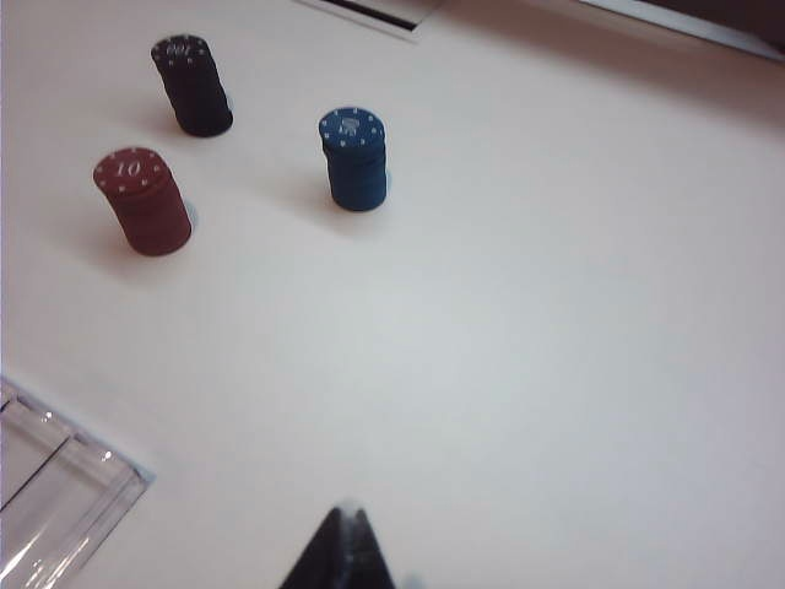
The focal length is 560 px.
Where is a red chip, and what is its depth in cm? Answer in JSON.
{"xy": [135, 178], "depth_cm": 32.2}
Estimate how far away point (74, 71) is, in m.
0.47
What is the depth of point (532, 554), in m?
0.26
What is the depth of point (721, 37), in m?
0.53
